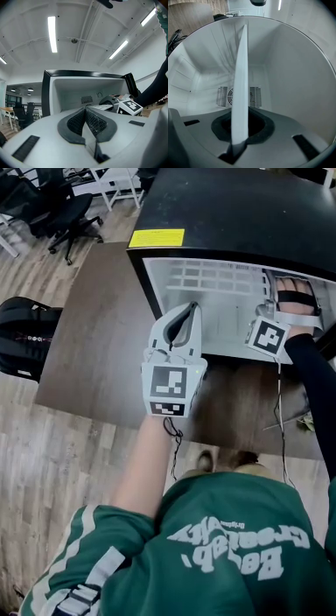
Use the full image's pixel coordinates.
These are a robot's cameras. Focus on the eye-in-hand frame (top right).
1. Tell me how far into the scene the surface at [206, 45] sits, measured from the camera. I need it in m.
approx. 0.117 m
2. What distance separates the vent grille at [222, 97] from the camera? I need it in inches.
approx. 7.2 in
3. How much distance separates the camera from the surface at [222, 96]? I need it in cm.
approx. 18.4 cm
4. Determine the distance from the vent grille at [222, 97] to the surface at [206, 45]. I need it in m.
approx. 0.232 m
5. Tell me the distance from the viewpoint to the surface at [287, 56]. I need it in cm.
approx. 13.5 cm
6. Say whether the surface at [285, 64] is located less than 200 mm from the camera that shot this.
yes
